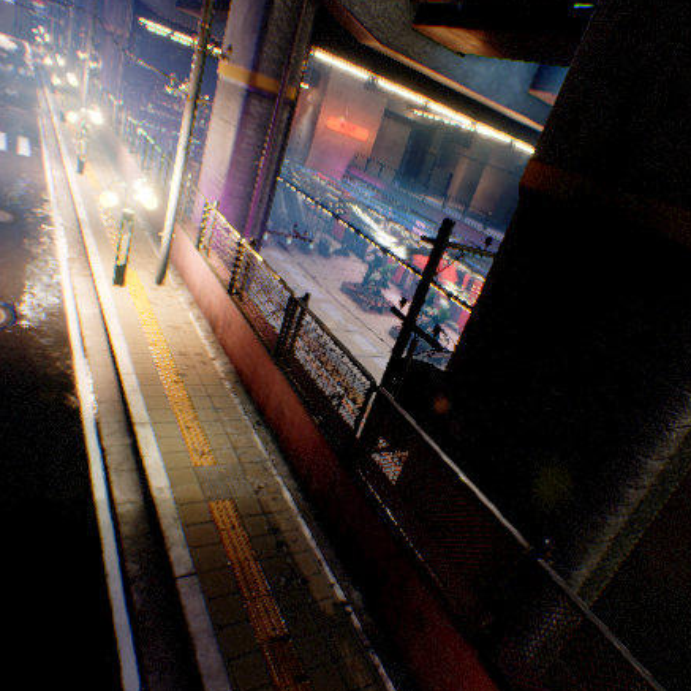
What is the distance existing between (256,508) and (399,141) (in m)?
54.8

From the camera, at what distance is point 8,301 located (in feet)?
32.7

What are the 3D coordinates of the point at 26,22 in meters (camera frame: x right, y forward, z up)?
(-42.99, 72.85, 43.67)

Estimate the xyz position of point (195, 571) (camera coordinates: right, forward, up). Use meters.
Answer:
(-1.62, 5.57, -2.47)

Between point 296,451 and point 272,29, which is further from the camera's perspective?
point 272,29

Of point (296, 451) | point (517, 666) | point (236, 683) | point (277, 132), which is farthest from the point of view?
point (277, 132)

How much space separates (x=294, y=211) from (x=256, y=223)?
33894mm

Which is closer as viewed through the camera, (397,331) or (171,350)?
(171,350)

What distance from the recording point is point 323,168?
4081 cm

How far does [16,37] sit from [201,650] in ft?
302

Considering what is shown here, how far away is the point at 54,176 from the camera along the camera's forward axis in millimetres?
18551

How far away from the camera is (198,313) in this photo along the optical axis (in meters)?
11.5

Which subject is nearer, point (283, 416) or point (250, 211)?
point (283, 416)

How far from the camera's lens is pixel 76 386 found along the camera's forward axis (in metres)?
8.24

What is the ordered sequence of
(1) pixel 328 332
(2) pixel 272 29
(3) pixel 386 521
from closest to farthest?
(3) pixel 386 521, (1) pixel 328 332, (2) pixel 272 29

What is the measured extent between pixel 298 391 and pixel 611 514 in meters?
4.36

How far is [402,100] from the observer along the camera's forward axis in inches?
1685

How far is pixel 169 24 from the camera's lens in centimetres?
4060

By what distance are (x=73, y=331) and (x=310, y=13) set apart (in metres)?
10.8

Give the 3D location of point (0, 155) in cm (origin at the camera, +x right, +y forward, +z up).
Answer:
(-1198, 1873, 662)

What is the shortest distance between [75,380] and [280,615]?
5242 millimetres

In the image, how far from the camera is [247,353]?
924 centimetres

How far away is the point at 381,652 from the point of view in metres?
5.29
